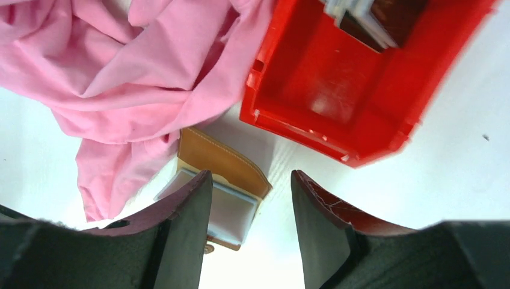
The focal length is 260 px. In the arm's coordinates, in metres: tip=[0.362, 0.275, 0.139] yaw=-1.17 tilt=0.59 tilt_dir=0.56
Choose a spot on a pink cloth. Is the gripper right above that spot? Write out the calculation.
Pink cloth: at (132, 81)
Going straight down, the gripper lands at: (263, 133)
Offset right in the picture ≈ -0.103 m
Offset up in the picture ≈ 0.048 m
Picture right, in the arm's axes = (cos(yaw), sin(yaw)) = (cos(-1.17), sin(-1.17)) = (0.390, -0.921)
Picture up, in the arm's axes = (-sin(yaw), cos(yaw)) = (0.921, 0.390)
Move = offset right * picture right + offset up * picture up = -0.103 * (0.390, -0.921) + 0.048 * (0.921, 0.390) = (0.004, 0.114) m
New position = tip + move = (0.362, 0.275) + (0.004, 0.114) = (0.366, 0.389) m
Distance to move = sqrt(0.004^2 + 0.114^2) = 0.114 m
Lined up (within 0.02 m)? 0.114 >= 0.02, so no
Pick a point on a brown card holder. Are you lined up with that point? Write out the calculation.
Brown card holder: at (202, 153)
Going straight down, the gripper lands at: (263, 133)
Offset right in the picture ≈ -0.060 m
Offset up in the picture ≈ -0.024 m
Picture right, in the arm's axes = (cos(yaw), sin(yaw)) = (cos(-1.17), sin(-1.17)) = (0.390, -0.921)
Picture up, in the arm's axes = (-sin(yaw), cos(yaw)) = (0.921, 0.390)
Move = offset right * picture right + offset up * picture up = -0.060 * (0.390, -0.921) + (-0.024) * (0.921, 0.390) = (-0.046, 0.046) m
New position = tip + move = (0.362, 0.275) + (-0.046, 0.046) = (0.316, 0.321) m
Distance to move = sqrt((-0.046)^2 + 0.046^2) = 0.065 m
Lined up (within 0.02 m)? 0.065 >= 0.02, so no
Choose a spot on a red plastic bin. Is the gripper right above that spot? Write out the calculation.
Red plastic bin: at (338, 96)
Going straight down, the gripper lands at: (263, 133)
Offset right in the picture ≈ 0.071 m
Offset up in the picture ≈ 0.031 m
Picture right, in the arm's axes = (cos(yaw), sin(yaw)) = (cos(-1.17), sin(-1.17)) = (0.390, -0.921)
Picture up, in the arm's axes = (-sin(yaw), cos(yaw)) = (0.921, 0.390)
Move = offset right * picture right + offset up * picture up = 0.071 * (0.390, -0.921) + 0.031 * (0.921, 0.390) = (0.056, -0.053) m
New position = tip + move = (0.362, 0.275) + (0.056, -0.053) = (0.418, 0.222) m
Distance to move = sqrt(0.056^2 + (-0.053)^2) = 0.077 m
Lined up (within 0.02 m)? 0.077 >= 0.02, so no
